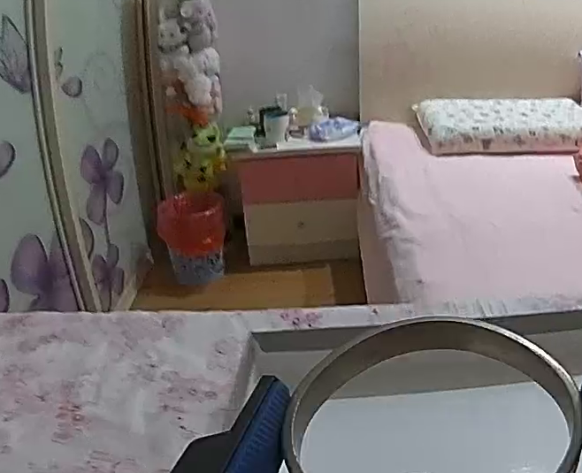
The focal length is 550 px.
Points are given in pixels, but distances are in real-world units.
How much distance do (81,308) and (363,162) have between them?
107.3cm

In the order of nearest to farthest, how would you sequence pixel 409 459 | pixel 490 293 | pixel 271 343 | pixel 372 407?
pixel 409 459
pixel 372 407
pixel 271 343
pixel 490 293

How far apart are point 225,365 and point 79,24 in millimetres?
1557

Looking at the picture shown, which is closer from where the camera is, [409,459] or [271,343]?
[409,459]

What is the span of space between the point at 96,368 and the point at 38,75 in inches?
49.57

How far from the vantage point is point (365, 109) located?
6.996 ft

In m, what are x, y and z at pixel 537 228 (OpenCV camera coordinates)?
(0.580, -0.020, 1.201)

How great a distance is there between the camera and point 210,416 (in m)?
0.31

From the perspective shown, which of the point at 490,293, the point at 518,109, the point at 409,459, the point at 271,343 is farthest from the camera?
the point at 518,109

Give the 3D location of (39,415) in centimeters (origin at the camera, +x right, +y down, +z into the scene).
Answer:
(-17.0, 11.1, 31.5)

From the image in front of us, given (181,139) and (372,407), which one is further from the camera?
(181,139)

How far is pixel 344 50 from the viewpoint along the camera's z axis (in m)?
2.12

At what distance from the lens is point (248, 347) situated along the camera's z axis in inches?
12.33

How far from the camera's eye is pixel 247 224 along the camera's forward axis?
6.784 ft

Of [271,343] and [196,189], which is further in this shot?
[196,189]

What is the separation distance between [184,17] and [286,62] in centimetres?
47.6

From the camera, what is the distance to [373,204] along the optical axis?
5.168 feet

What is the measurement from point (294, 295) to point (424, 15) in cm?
118.8

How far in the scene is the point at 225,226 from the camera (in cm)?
207.0

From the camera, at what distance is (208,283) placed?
6.703 feet

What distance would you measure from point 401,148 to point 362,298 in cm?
53.3

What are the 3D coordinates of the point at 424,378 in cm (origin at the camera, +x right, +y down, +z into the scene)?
(7.7, 8.5, 31.0)

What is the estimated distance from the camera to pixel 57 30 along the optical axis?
141.4 centimetres
